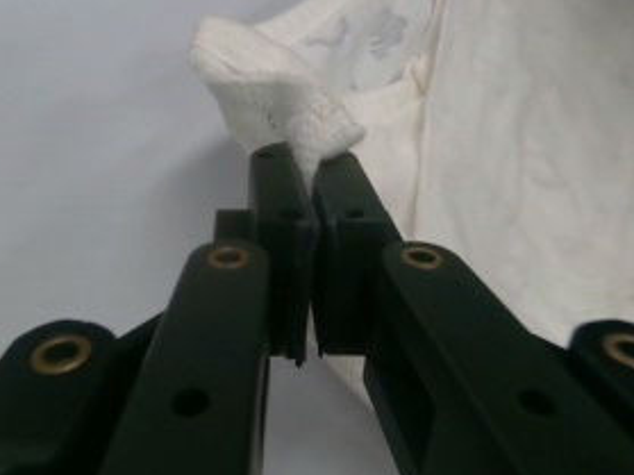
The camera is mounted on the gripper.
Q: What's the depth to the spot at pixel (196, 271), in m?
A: 0.075 metres
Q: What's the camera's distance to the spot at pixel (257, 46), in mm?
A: 110 millimetres
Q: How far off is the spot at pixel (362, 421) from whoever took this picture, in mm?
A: 138 millimetres
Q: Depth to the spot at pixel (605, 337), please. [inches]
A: 2.7 inches
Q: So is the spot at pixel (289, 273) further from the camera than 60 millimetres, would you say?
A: yes
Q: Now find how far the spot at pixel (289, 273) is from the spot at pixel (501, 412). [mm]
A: 43 millimetres
